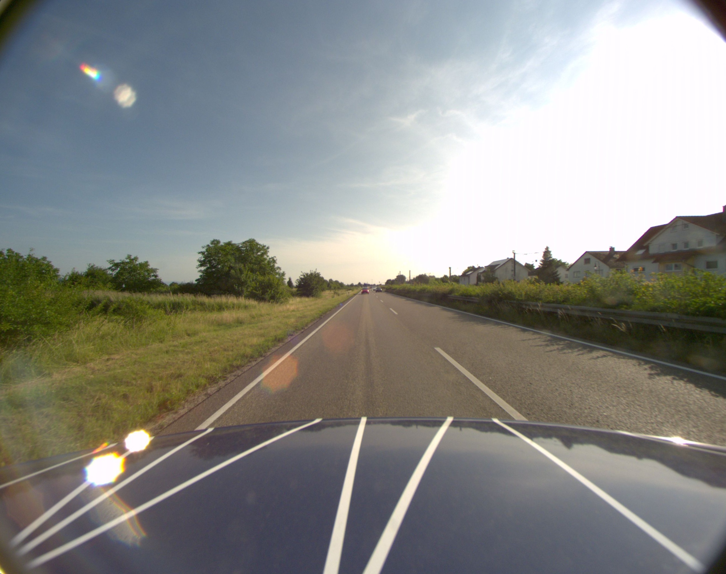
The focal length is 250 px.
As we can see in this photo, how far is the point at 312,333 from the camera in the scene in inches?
382

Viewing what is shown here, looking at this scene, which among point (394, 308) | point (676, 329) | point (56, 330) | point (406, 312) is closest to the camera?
point (676, 329)

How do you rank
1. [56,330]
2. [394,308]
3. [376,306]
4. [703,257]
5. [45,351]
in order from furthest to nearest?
[703,257], [376,306], [394,308], [56,330], [45,351]

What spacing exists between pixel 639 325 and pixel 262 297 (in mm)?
30778

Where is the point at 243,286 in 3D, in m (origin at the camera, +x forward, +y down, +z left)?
(32.95, -0.51, 15.61)

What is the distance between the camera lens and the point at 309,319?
14.1 meters

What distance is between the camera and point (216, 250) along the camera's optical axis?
38.1 metres

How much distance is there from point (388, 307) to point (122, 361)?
1567 cm

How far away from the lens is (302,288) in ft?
164

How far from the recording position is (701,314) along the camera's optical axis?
16.0ft

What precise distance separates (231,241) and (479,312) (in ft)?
131

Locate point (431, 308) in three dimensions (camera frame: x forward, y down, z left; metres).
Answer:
(17.72, 1.31, -4.68)

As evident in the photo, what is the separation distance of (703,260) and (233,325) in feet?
171

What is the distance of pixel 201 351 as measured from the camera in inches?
263

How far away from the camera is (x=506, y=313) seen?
36.5ft

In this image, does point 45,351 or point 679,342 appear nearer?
point 679,342

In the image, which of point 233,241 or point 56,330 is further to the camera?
point 233,241

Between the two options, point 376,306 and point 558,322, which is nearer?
point 558,322

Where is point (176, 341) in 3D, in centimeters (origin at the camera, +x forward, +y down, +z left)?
(920, 187, 676)

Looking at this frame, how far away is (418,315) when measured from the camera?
46.7 ft

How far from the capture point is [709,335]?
4.80 m

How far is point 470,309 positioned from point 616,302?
25.4 feet

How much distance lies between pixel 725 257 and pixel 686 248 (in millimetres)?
4049
